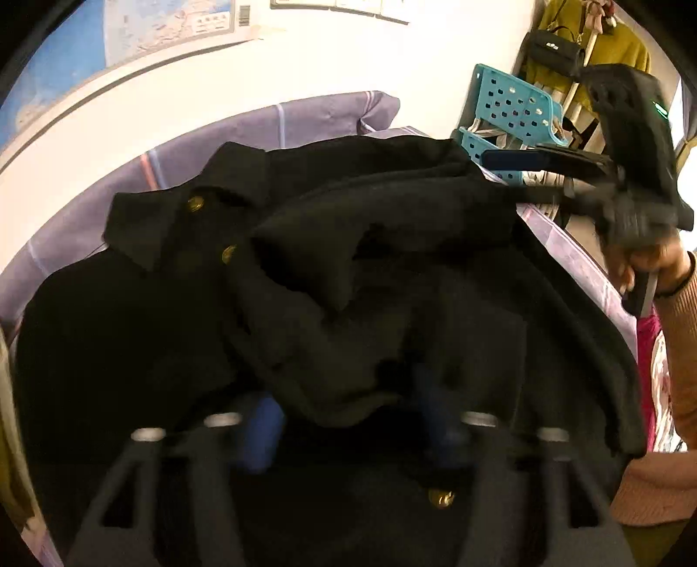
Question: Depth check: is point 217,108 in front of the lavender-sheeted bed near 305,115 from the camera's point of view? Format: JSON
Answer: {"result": true}

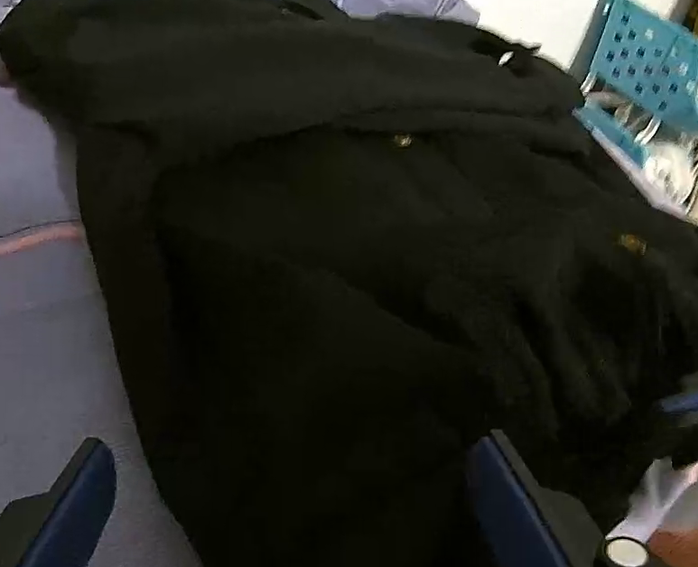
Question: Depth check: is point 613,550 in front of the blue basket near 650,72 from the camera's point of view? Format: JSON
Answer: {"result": true}

